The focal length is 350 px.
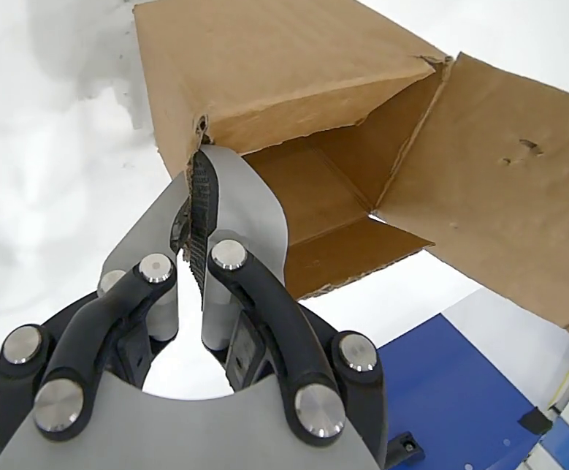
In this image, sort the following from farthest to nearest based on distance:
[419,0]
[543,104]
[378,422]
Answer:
1. [419,0]
2. [543,104]
3. [378,422]

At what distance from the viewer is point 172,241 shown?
95mm

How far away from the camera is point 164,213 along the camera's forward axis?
10.0cm

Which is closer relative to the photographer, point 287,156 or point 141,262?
point 141,262

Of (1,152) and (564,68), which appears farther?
(564,68)

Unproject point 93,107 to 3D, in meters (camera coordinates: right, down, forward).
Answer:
(-0.096, -0.061, 0.154)

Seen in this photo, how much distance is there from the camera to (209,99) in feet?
0.293

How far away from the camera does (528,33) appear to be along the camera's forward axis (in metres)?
0.263

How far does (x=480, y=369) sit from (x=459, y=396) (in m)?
0.044

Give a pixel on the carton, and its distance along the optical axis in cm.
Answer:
(283, 82), 9.7 cm

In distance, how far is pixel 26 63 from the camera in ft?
0.419

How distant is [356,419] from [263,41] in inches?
4.01

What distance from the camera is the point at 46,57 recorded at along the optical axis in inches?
5.13

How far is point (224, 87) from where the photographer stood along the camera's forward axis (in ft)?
0.305

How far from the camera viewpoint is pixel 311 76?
100mm

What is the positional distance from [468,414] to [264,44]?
0.496 metres

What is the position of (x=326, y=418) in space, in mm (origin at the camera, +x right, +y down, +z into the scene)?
(6, 29, 64)

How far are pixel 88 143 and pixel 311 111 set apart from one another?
0.124 metres
